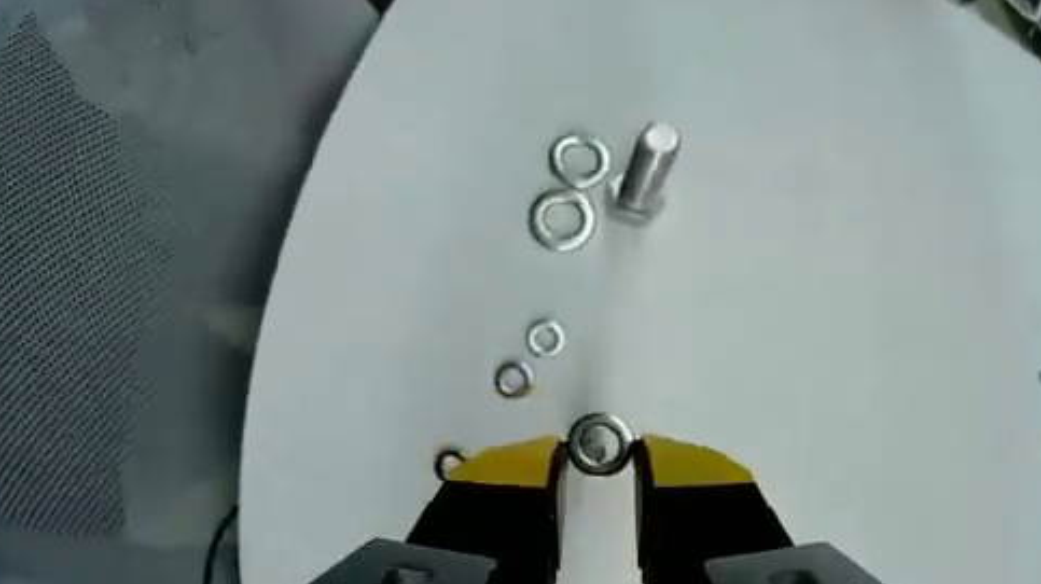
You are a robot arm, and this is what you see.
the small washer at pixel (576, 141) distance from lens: 26.7 cm.
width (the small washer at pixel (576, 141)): 3.4 cm.
